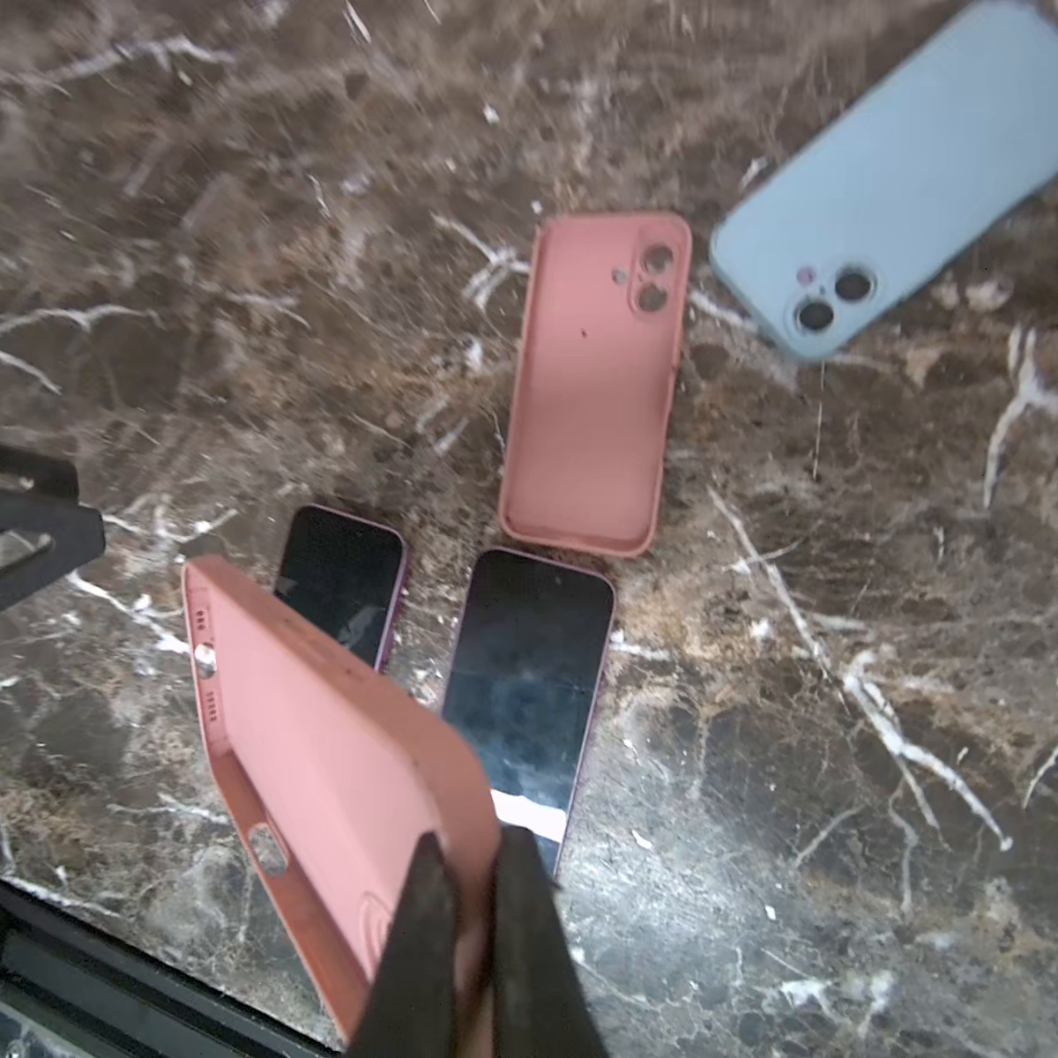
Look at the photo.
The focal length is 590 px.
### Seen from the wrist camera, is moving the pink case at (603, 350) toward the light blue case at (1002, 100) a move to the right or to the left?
Right

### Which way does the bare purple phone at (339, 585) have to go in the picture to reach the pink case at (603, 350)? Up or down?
Up

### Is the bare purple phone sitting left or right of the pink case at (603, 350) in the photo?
Left

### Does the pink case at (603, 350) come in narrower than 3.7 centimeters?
No

